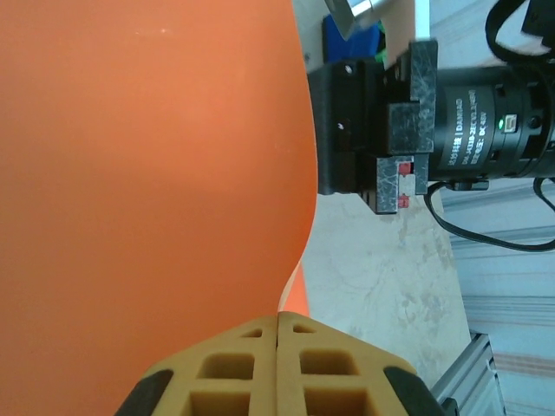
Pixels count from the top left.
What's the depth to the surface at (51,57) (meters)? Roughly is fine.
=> 0.14 m
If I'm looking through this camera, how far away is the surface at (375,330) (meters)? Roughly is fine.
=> 0.38 m
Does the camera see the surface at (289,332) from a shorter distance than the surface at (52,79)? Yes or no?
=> yes
